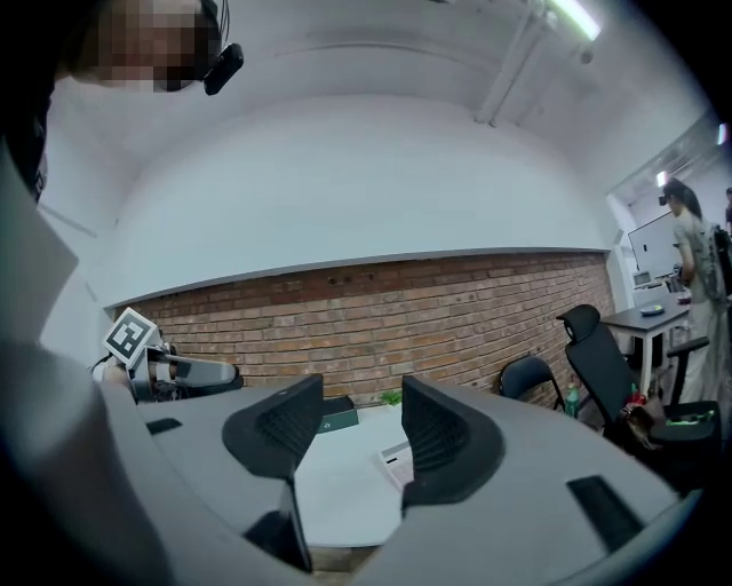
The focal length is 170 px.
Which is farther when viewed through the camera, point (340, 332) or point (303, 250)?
point (340, 332)

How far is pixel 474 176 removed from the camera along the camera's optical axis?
89.3 cm

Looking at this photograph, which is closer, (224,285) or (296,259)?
(296,259)

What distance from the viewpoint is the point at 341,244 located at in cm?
75.3

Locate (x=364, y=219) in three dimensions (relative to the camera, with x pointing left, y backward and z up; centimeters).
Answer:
(0.8, -78.2, 34.1)

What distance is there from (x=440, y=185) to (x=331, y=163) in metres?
0.636

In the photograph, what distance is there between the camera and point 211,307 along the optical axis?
815mm

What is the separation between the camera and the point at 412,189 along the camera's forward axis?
2.738ft

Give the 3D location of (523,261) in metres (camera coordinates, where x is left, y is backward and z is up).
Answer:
(-1.083, -0.940, 0.205)

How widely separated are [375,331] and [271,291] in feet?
1.906

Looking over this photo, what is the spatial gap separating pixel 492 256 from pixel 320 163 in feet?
3.833

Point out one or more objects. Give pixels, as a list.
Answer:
- calculator [395, 464]

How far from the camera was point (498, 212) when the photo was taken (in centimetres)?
84.4

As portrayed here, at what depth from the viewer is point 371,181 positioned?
829 millimetres

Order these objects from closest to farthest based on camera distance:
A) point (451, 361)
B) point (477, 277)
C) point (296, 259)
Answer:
point (296, 259) → point (451, 361) → point (477, 277)

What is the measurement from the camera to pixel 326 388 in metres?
0.758

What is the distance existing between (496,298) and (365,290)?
780 millimetres

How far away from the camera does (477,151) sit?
37.83 inches
